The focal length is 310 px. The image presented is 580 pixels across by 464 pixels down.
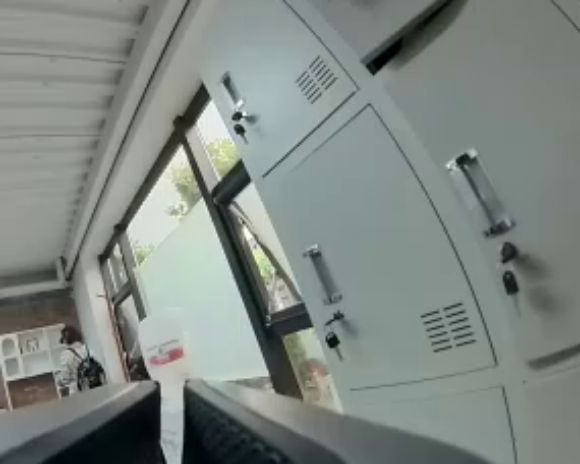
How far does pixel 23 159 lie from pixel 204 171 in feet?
5.020

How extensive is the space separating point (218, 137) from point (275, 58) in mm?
1463

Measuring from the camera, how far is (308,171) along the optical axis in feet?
1.901

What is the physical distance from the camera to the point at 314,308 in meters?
0.601

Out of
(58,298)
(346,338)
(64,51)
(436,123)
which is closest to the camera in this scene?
(436,123)

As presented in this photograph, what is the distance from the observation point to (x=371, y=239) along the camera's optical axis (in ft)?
1.706

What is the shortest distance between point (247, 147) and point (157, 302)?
2515 millimetres

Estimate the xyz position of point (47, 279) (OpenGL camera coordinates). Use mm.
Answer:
(-3299, -703, -3348)

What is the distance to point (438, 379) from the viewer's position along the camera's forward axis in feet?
1.515

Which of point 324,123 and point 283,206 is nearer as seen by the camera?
point 324,123

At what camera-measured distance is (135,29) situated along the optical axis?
4.940ft

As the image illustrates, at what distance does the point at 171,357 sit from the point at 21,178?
81.56 inches

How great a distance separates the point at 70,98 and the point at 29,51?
1.594ft

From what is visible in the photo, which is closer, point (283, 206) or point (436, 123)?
point (436, 123)

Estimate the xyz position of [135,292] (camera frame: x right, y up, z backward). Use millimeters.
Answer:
(-1604, -661, -2949)

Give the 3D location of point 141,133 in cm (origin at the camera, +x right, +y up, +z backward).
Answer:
(-104.8, 74.9, -201.8)

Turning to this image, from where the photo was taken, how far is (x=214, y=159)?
200.0 centimetres

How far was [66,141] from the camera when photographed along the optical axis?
6.323 ft

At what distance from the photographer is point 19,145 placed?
1.648 meters

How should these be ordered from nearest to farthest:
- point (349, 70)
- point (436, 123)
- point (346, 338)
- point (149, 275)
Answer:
point (436, 123) → point (349, 70) → point (346, 338) → point (149, 275)

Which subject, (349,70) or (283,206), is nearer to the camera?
(349,70)

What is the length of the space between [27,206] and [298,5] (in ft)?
10.152

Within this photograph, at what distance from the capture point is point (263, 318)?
171.6 cm
